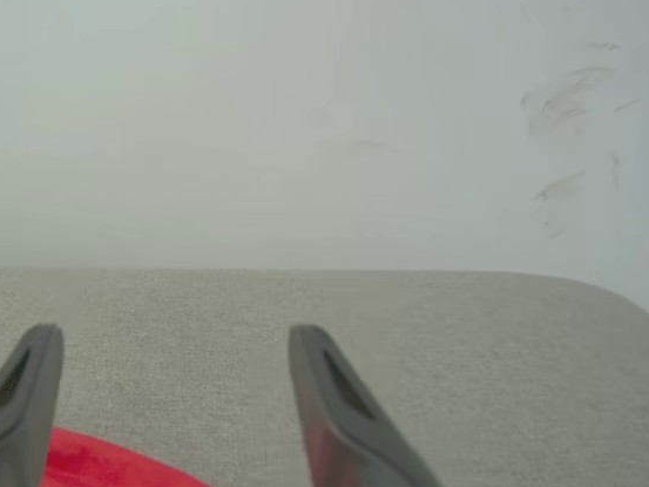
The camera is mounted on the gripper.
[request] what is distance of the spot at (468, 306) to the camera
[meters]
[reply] Around 0.482 meters.
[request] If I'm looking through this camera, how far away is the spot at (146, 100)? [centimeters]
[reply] Around 59.2 centimeters.
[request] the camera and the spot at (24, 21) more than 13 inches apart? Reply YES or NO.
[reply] YES.
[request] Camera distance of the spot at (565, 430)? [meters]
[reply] Around 0.361 meters.
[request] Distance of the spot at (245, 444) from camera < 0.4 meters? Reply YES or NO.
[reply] YES.
